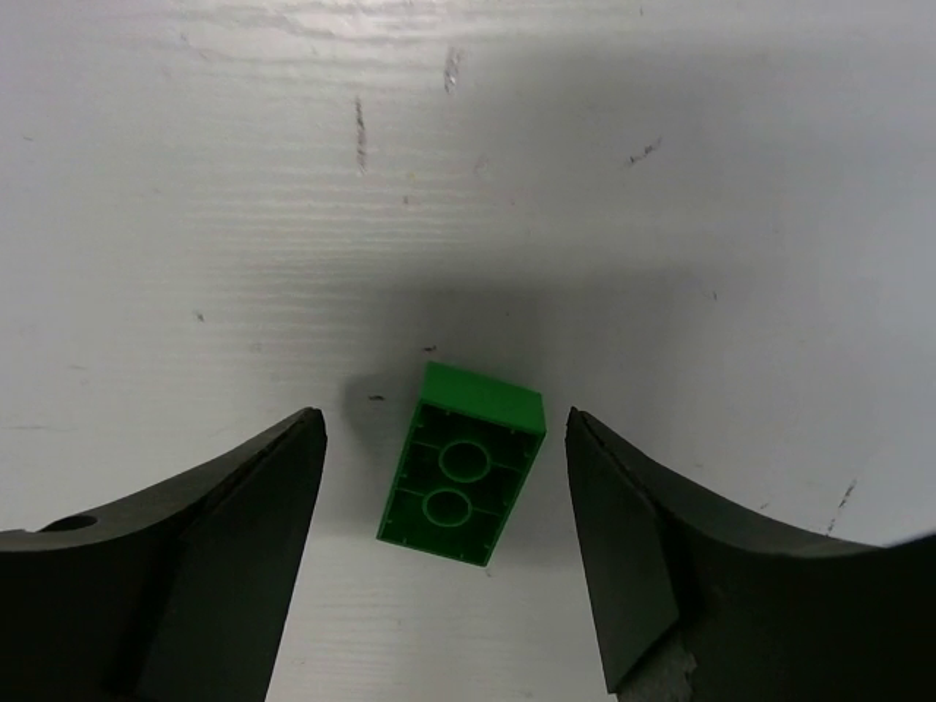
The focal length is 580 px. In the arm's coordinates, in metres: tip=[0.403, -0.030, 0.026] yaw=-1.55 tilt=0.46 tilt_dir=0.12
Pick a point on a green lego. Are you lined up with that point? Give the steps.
Green lego: pixel (478, 424)
Where the gripper would land: (444, 423)
Gap right in the image ≈ 0.009 m
Gap up in the image ≈ 0.003 m
Image right, in the arm's axes = (cos(yaw), sin(yaw)) = (cos(-1.55), sin(-1.55)) = (0.021, -1.000)
Image up, in the arm's axes = (-sin(yaw), cos(yaw)) = (1.000, 0.021)
Move = gap right * image right + gap up * image up = 0.009 * (0.021, -1.000) + 0.003 * (1.000, 0.021) = (0.003, -0.009) m
New position = tip + move = (0.403, -0.030) + (0.003, -0.009) = (0.406, -0.039) m
Distance to move = sqrt(0.003^2 + (-0.009)^2) = 0.009 m
Lined up (within 0.02 m)? 0.009 < 0.02, so yes
